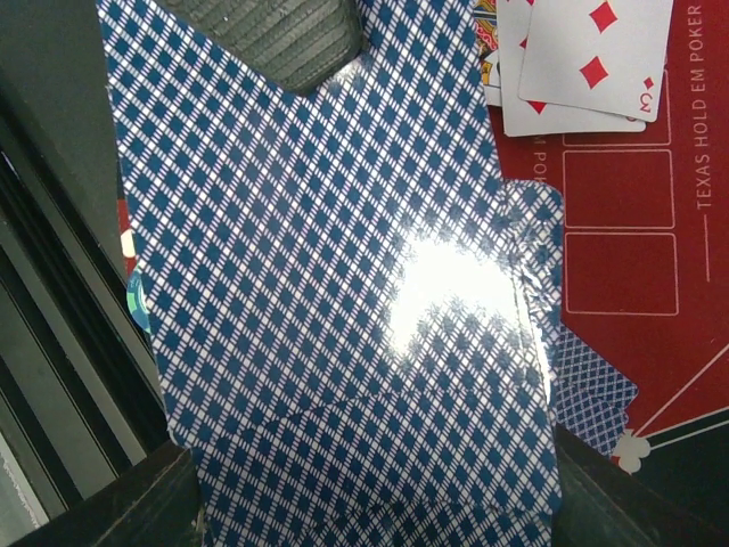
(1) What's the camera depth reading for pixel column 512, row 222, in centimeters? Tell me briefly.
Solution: That's 7.0 centimeters.
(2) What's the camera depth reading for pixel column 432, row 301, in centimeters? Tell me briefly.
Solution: That's 7.1 centimeters.
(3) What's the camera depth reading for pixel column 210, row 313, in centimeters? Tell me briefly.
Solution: That's 7.1 centimeters.
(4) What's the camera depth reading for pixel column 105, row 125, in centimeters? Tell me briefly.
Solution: That's 22.9 centimeters.
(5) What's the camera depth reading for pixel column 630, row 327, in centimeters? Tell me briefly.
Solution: That's 18.8 centimeters.
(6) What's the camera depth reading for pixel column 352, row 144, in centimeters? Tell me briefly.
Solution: That's 7.3 centimeters.
